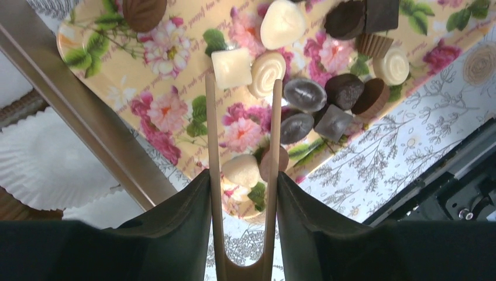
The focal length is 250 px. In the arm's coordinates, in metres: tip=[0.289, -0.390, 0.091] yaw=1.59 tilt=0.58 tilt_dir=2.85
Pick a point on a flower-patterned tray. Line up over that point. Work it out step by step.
Flower-patterned tray: at (143, 69)
Spot straight below the gripper: (229, 136)
Error right in the image ≈ -0.065 m
Error up in the image ≈ 0.057 m
Image right, in the arm's axes = (cos(yaw), sin(yaw)) = (cos(1.59), sin(1.59)) = (-0.019, 1.000)
Image up, in the arm's axes = (-sin(yaw), cos(yaw)) = (-1.000, -0.019)
Move = error right · image right + error up · image up = -0.065 · (-0.019, 1.000) + 0.057 · (-1.000, -0.019) = (-0.056, -0.066) m
Target = tip + move = (0.289, -0.390) + (-0.056, -0.066) = (0.233, -0.456) m
Length of the move = √((-0.056)² + (-0.066)²) = 0.087 m
Lined up before moving (within 0.02 m)? 0.087 ≥ 0.02, so no
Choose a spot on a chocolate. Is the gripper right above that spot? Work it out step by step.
Chocolate: at (345, 86)
Spot straight below the gripper: (229, 136)
Error right in the image ≈ 0.096 m
Error up in the image ≈ 0.045 m
Image right, in the arm's axes = (cos(yaw), sin(yaw)) = (cos(1.59), sin(1.59)) = (-0.019, 1.000)
Image up, in the arm's axes = (-sin(yaw), cos(yaw)) = (-1.000, -0.019)
Move = error right · image right + error up · image up = 0.096 · (-0.019, 1.000) + 0.045 · (-1.000, -0.019) = (-0.047, 0.095) m
Target = tip + move = (0.289, -0.390) + (-0.047, 0.095) = (0.242, -0.295) m
Length of the move = √((-0.047)² + 0.095²) = 0.106 m
Lined up (within 0.02 m)? 0.106 ≥ 0.02, so no
